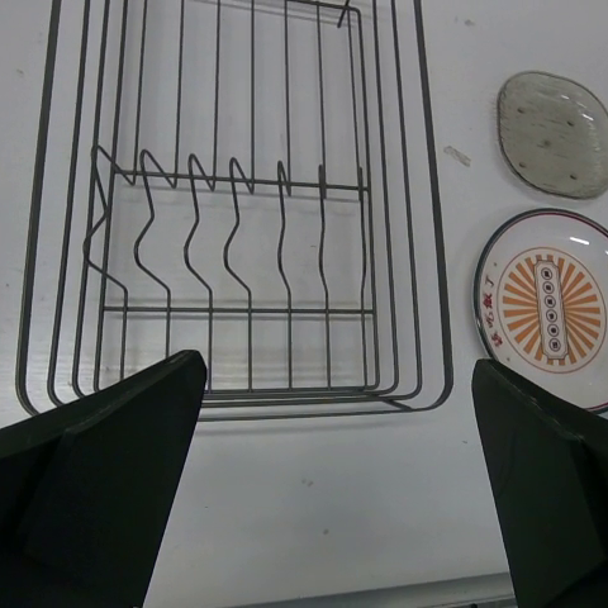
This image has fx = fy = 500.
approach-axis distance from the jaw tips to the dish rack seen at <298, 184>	283 millimeters
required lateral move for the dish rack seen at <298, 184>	left
